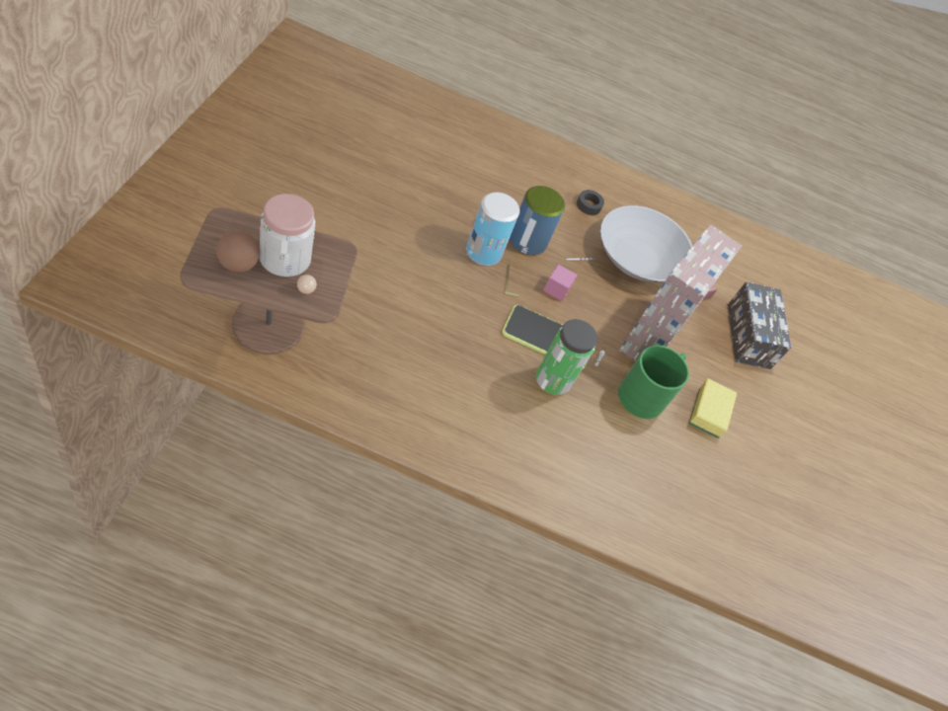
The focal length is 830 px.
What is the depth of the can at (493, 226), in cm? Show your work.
True size ≈ 13.0 cm
Edges: (480, 264), (504, 195)
Size in pixels = √((504 − 480)² + (264 − 195)²) = 73 px
Distance = focal length × true size ÷ size in pixels = 830 × 13.0 ÷ 73 = 147.8 cm
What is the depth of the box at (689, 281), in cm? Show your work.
True size ≈ 25.7 cm
Edges: (632, 359), (725, 234)
Size in pixels = √((725 − 632)² + (359 − 234)²) = 156 px
Distance = focal length × true size ÷ size in pixels = 830 × 25.7 ÷ 156 = 136.7 cm
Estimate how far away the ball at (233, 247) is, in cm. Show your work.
True size ≈ 5.5 cm
Edges: (222, 236), (252, 266)
Size in pixels = √((252 − 222)² + (266 − 236)²) = 42 px
Distance = focal length × true size ÷ size in pixels = 830 × 5.5 ÷ 42 = 108.7 cm
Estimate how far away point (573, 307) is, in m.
1.48
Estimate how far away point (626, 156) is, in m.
3.28
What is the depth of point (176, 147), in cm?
146.7
